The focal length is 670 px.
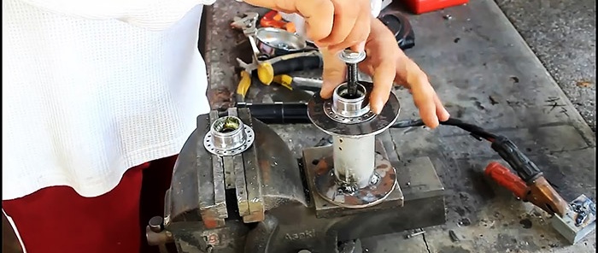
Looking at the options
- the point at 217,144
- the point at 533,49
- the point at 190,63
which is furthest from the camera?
the point at 533,49

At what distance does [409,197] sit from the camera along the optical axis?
692mm

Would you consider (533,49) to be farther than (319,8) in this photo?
Yes

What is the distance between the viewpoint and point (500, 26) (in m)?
1.08

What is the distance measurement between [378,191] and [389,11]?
0.51m

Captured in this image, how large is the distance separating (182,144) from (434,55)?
16.7 inches

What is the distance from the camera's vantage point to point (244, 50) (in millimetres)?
1056

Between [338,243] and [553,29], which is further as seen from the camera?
[553,29]

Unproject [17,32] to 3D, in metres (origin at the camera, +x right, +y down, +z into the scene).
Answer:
(-0.28, -0.09, 0.66)

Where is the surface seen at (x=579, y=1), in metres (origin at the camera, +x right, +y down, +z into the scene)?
(0.47, -0.21, 1.13)

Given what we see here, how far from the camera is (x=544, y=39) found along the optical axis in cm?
105

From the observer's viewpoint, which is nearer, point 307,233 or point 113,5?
point 113,5

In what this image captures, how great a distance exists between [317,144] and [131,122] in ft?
0.78

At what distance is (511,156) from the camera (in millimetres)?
791

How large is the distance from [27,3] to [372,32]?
36 cm

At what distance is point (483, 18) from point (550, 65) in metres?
0.16

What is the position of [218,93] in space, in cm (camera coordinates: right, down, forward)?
(-12, -5, 98)

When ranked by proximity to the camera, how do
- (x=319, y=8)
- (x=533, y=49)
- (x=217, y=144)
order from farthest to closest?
(x=533, y=49) > (x=217, y=144) > (x=319, y=8)

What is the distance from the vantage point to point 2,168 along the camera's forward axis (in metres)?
0.74

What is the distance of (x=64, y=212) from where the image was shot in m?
0.85

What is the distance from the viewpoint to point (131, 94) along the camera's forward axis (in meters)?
0.77

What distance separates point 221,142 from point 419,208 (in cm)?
22

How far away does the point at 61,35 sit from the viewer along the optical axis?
672mm
